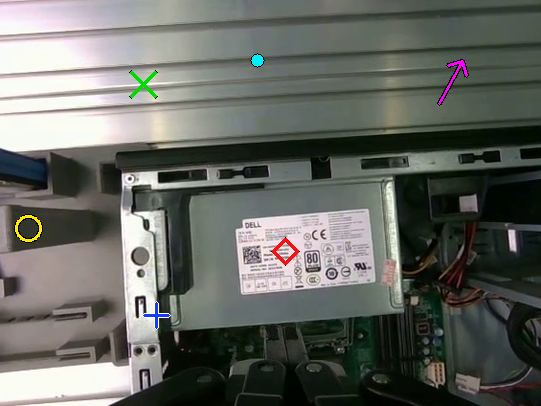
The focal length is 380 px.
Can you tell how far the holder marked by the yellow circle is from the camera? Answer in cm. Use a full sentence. From the lens, the holder marked by the yellow circle is about 24.2 centimeters away.
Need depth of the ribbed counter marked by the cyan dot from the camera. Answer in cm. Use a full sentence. In this image, the depth of the ribbed counter marked by the cyan dot is roughly 38.1 centimeters.
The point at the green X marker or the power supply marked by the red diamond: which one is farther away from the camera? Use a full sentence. Seen from the camera, of the point at the green X marker and the power supply marked by the red diamond the further one is the point at the green X marker.
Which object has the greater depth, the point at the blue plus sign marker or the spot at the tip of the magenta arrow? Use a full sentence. Looking at the point at the blue plus sign marker and the spot at the tip of the magenta arrow, the one further back is the spot at the tip of the magenta arrow.
